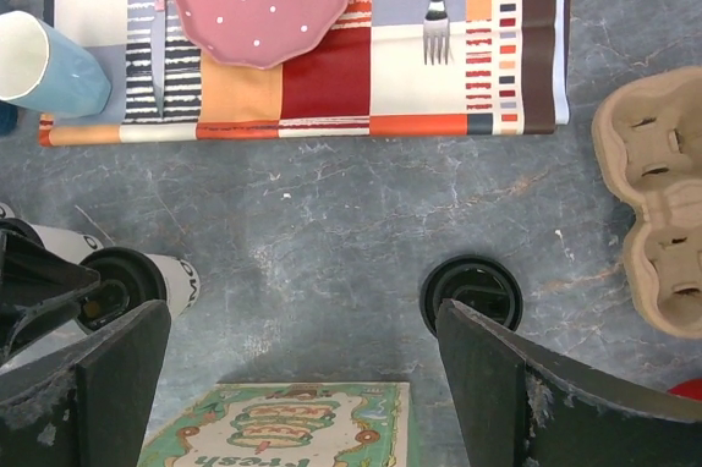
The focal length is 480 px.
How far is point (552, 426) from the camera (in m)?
0.081
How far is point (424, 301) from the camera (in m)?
0.442
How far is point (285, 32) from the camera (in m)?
0.492
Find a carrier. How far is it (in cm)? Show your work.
Pixel: (665, 205)
Opposite edges: (646, 77), (646, 319)
Apparent size = 319 − 77 = 242 px
Physical size ≈ 19.6 cm
Distance = focal length × physical size / apparent size = 480 × 19.6 / 242 = 38.9 cm
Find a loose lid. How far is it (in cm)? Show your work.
Pixel: (472, 292)
Opposite edges: (420, 297), (520, 290)
Apparent size = √((520 − 420)² + (297 − 290)²) = 100 px
Physical size ≈ 8.8 cm
Distance = focal length × physical size / apparent size = 480 × 8.8 / 100 = 42.2 cm
